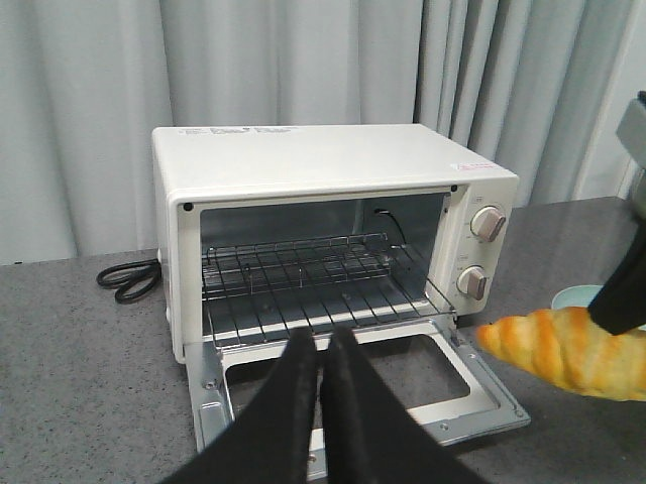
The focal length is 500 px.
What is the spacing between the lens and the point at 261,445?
6.8 cm

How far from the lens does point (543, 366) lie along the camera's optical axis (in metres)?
0.349

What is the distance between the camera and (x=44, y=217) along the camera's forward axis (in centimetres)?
65.4

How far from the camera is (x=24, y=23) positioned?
22.45 inches

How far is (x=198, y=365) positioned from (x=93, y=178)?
0.338 metres

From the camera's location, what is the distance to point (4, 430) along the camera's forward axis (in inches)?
17.09

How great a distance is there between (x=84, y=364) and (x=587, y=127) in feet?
3.168

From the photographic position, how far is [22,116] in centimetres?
59.8

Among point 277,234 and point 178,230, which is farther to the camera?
point 277,234

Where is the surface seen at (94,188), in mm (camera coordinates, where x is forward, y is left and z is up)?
(674, 308, 46)

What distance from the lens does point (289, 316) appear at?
0.544m

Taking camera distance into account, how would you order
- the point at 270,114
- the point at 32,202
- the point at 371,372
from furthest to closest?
the point at 270,114, the point at 32,202, the point at 371,372

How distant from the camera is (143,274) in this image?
64.4 centimetres

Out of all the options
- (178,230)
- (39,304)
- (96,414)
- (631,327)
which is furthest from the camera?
(39,304)

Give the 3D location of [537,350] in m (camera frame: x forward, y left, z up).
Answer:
(0.353, -0.151, -0.091)

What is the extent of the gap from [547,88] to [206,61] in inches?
24.18

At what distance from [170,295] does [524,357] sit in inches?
12.71

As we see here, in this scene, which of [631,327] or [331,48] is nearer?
[631,327]

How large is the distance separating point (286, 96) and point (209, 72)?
0.378 feet

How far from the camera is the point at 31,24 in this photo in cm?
57.6

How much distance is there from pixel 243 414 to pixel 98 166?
0.662 m

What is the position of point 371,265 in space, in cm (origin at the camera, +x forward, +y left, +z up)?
(66.9, -6.5, -5.9)

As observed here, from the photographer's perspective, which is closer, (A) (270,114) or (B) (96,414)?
(B) (96,414)
